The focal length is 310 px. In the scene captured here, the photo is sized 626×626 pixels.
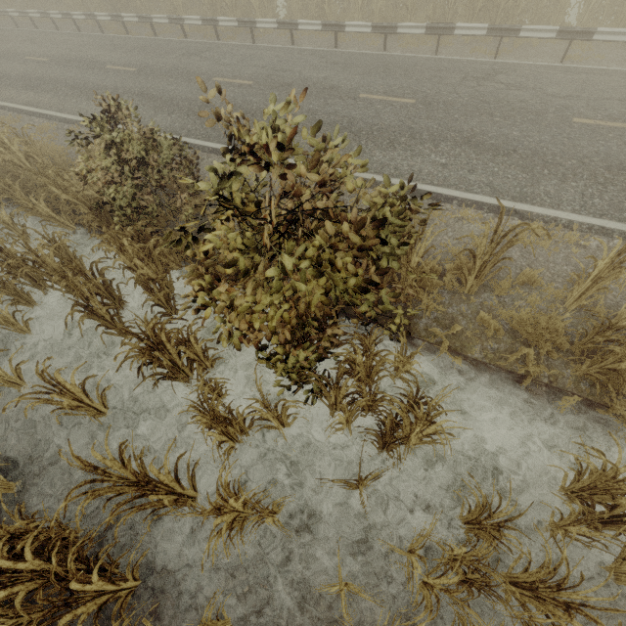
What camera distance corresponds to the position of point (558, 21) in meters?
11.1

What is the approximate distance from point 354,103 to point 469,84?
11.7ft

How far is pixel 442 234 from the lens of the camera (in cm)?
676

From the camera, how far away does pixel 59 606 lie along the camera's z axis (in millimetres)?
3020

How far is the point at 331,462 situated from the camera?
4.93 metres

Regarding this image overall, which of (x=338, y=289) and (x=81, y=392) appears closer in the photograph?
(x=338, y=289)

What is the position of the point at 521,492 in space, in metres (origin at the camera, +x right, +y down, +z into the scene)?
(2.99, 2.57, 4.48)

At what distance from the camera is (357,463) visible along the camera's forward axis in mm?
4891

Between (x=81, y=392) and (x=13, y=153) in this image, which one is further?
(x=13, y=153)

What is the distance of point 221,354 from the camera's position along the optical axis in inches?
243

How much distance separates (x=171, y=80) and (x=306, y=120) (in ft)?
21.8

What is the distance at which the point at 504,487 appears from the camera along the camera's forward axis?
453 cm

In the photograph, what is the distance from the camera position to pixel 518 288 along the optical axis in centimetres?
573

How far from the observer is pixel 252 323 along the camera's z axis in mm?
3656

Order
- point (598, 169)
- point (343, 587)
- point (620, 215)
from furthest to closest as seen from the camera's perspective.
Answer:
point (598, 169) > point (620, 215) > point (343, 587)

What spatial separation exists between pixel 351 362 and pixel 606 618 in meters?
4.19

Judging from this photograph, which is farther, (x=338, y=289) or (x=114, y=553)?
(x=114, y=553)

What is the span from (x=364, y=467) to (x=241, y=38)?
18.6 metres

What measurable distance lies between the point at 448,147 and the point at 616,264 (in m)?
5.10

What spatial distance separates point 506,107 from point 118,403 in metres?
12.0

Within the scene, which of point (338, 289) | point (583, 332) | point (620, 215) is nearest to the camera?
point (338, 289)

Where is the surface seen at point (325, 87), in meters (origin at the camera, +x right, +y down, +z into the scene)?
(0.41, -7.52, 10.44)

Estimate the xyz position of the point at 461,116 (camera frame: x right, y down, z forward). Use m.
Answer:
(4.10, -5.42, 8.66)
